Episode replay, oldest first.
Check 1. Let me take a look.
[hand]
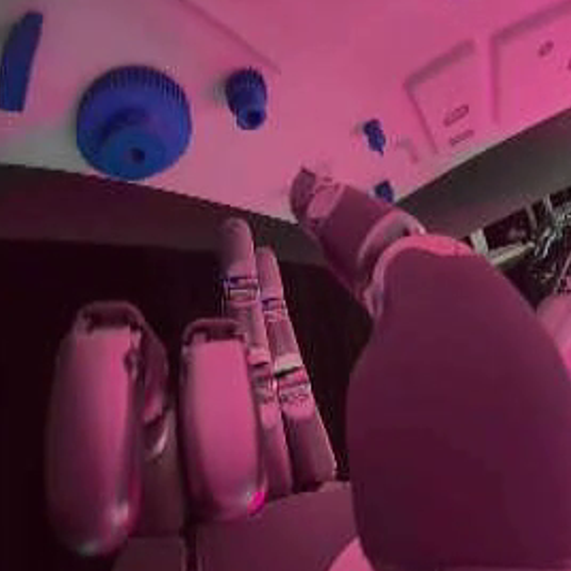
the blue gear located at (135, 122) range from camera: 125 mm
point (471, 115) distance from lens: 204 mm
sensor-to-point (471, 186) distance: 356 mm
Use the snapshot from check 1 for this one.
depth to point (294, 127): 191 mm
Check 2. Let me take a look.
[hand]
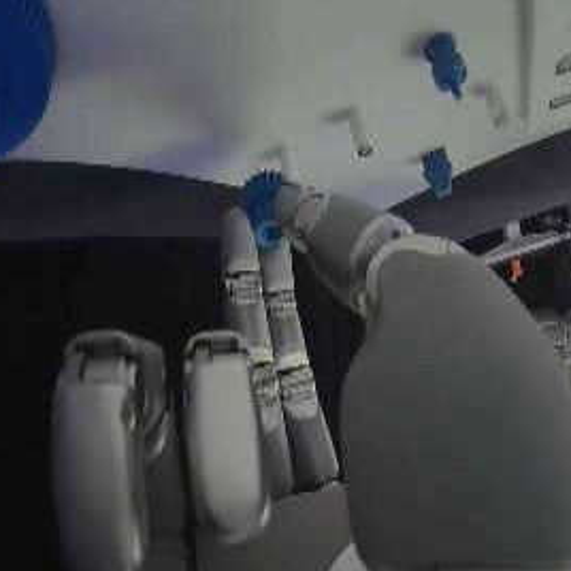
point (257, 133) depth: 133 mm
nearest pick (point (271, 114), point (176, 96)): point (176, 96)
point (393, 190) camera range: 237 mm
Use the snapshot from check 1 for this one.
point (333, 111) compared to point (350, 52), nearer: point (350, 52)
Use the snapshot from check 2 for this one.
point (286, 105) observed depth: 120 mm
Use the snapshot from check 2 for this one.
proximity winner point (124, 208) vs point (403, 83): point (403, 83)
